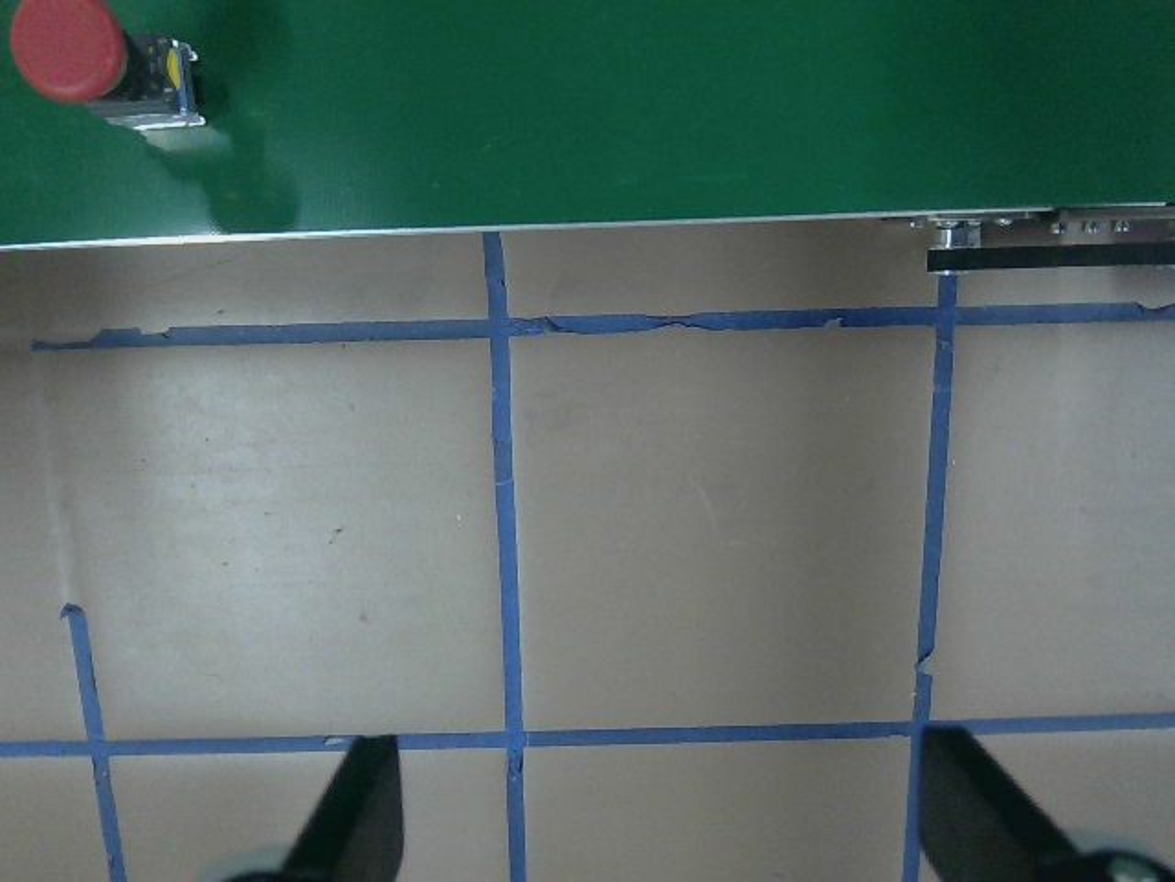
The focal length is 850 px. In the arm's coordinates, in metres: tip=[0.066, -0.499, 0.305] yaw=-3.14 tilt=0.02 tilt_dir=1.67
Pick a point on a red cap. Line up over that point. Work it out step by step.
Red cap: at (67, 41)
Where the gripper would land: (613, 469)
Offset right in the picture ≈ -0.196 m
Offset up in the picture ≈ 0.184 m
Picture right, in the arm's axes = (cos(yaw), sin(yaw)) = (cos(-3.14), sin(-3.14)) = (-1.000, -0.002)
Picture up, in the arm's axes = (-sin(yaw), cos(yaw)) = (0.002, -1.000)
Move = offset right × picture right + offset up × picture up = -0.196 × (-1.000, -0.002) + 0.184 × (0.002, -1.000) = (0.196, -0.184) m
Goal = tip + move = (0.066, -0.499) + (0.196, -0.184) = (0.262, -0.683) m
Length of the move = √(0.196² + (-0.184)²) = 0.269 m
Lined up already (within 0.02 m)? 0.269 ≥ 0.02, so no
